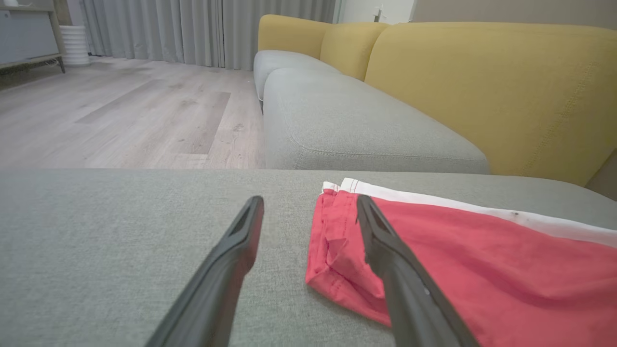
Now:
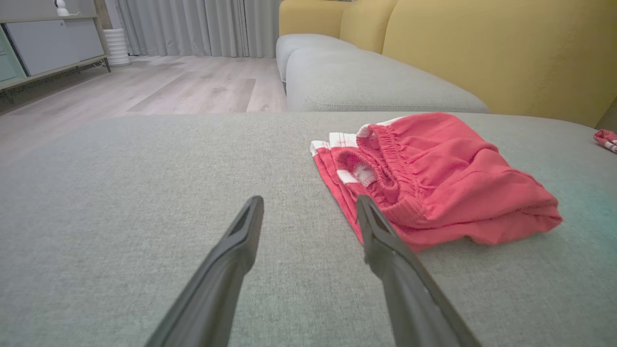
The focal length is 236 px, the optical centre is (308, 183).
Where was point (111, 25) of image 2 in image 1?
[70, 21]
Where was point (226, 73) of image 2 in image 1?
[198, 84]
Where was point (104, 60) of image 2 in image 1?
[58, 58]
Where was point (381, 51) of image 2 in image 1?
[363, 78]
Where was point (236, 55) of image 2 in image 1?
[211, 64]
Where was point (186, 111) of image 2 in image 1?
[146, 127]
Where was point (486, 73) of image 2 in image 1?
[481, 119]
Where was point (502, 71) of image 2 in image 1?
[500, 119]
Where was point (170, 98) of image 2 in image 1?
[130, 109]
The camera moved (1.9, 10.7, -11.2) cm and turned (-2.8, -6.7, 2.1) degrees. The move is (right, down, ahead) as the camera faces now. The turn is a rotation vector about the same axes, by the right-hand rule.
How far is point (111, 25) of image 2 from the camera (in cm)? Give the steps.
Same point in image 1: (70, 21)
Lens distortion: too large to triangulate
Estimated depth ≈ 241.5 cm
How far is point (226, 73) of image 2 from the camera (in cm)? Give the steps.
Same point in image 1: (198, 84)
Lens distortion: small
With the camera's turn undone = (198, 84) rotated by (2.8, 6.7, -2.1) degrees = (225, 79)
Shift in y = 79 − 73 = 6 px, too small to triangulate
Estimated depth ≈ 229.4 cm
